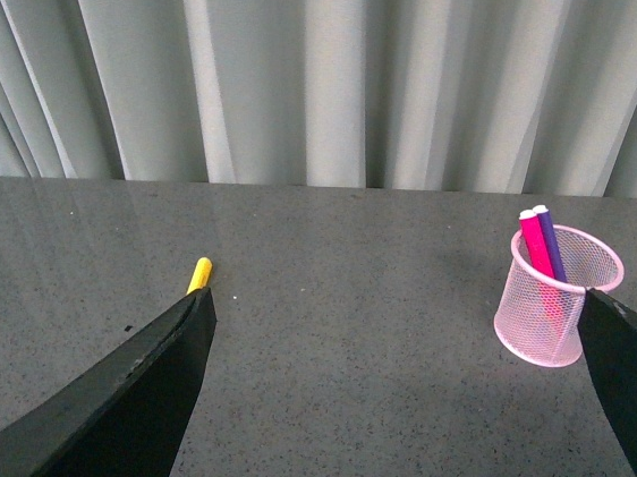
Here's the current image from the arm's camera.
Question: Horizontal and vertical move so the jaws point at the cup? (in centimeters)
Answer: right by 15.1, then down by 19.0

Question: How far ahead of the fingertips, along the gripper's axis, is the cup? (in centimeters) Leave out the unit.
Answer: 20.3

